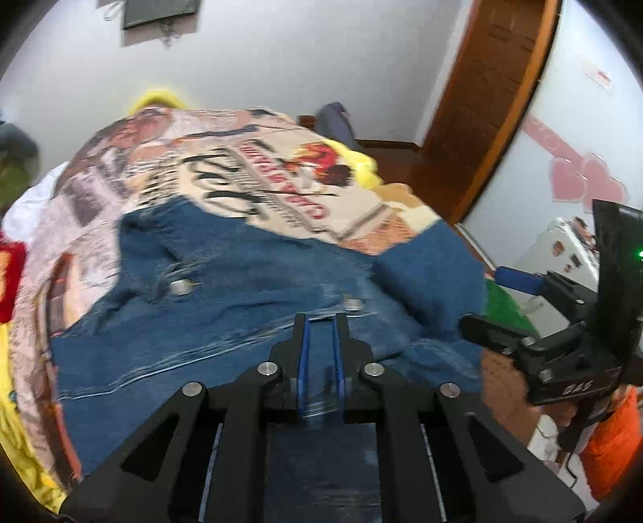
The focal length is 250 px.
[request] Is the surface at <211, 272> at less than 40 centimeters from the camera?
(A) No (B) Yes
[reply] B
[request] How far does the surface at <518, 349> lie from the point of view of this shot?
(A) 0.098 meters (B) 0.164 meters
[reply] A
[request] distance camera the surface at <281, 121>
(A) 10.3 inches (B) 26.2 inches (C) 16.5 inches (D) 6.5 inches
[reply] B
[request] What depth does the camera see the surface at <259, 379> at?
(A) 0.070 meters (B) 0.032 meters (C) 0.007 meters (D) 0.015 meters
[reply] A
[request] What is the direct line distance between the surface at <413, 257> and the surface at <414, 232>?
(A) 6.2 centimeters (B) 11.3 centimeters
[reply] B
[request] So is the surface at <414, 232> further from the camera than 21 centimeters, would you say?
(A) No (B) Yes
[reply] B
